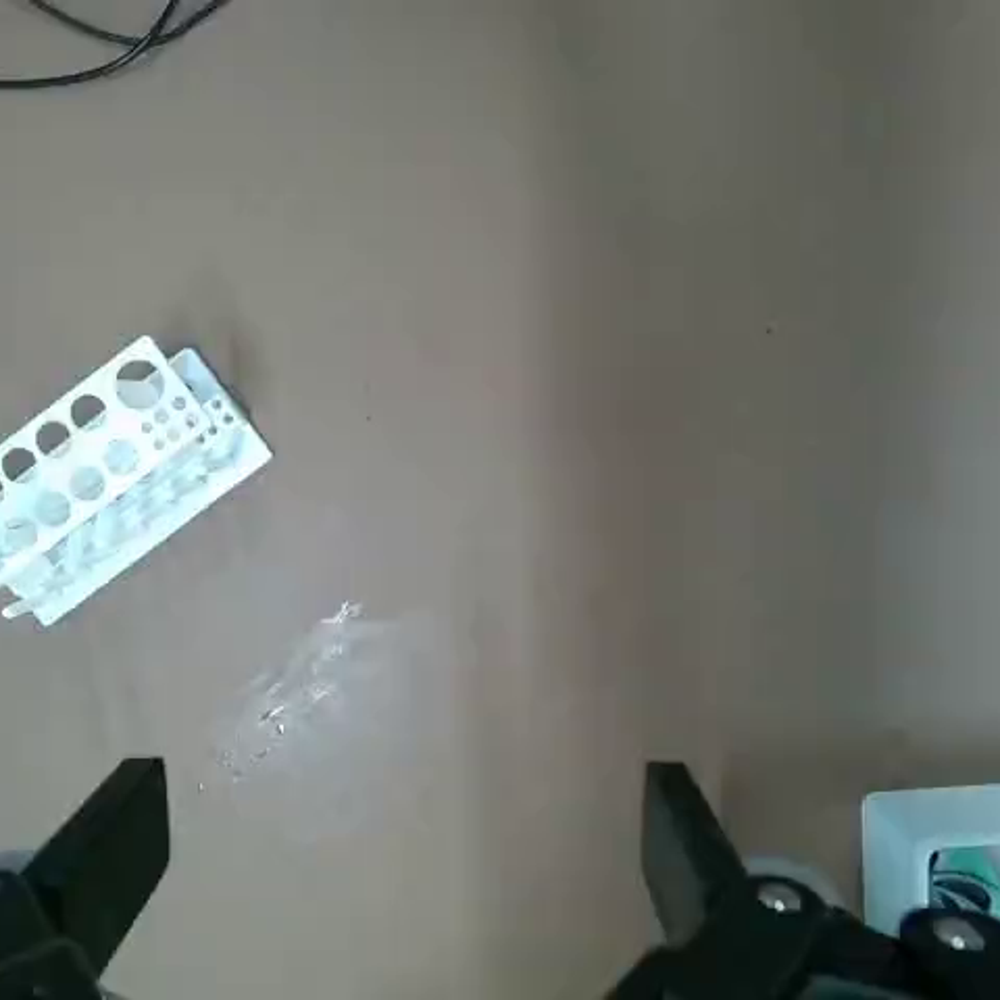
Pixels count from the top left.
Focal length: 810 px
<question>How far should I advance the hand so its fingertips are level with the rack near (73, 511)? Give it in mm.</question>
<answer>348 millimeters.</answer>
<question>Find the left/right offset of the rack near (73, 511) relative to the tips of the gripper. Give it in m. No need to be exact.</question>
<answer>Left by 0.24 meters.</answer>
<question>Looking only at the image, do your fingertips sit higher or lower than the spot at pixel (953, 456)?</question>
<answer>Lower.</answer>
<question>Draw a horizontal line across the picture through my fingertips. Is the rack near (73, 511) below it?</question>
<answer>No.</answer>
